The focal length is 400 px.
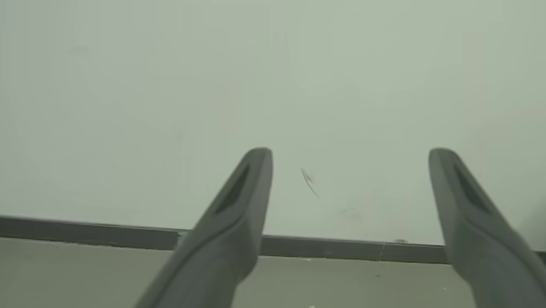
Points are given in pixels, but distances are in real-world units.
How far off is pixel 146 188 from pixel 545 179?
686mm

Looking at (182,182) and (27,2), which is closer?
(27,2)

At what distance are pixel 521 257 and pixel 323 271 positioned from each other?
67.8cm

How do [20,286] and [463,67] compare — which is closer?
[463,67]

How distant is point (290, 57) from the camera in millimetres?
554

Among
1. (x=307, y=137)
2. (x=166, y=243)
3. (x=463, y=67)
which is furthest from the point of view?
(x=166, y=243)

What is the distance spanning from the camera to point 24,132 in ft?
2.22

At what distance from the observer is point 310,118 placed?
1.993 feet

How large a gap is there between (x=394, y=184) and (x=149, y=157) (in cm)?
40.0

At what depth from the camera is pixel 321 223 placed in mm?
733

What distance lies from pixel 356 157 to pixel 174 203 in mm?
320

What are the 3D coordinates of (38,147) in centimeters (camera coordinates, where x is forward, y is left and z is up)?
(69.1, 35.6, 1.3)

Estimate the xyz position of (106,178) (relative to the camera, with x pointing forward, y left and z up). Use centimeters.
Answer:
(71.4, 26.2, -3.7)

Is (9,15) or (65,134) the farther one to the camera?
(65,134)

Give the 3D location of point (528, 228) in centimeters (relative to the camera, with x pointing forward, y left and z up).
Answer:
(70.4, -49.0, -15.2)

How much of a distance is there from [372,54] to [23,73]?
1.615 ft

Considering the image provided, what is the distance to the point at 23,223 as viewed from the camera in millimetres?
769

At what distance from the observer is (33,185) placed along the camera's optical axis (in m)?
0.74

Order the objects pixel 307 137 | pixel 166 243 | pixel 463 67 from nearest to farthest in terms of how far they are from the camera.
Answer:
pixel 463 67
pixel 307 137
pixel 166 243

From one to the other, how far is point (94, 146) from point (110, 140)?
0.03 m

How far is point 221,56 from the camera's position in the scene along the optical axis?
56.5 centimetres

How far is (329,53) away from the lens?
1.783 ft

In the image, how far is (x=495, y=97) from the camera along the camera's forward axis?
551mm
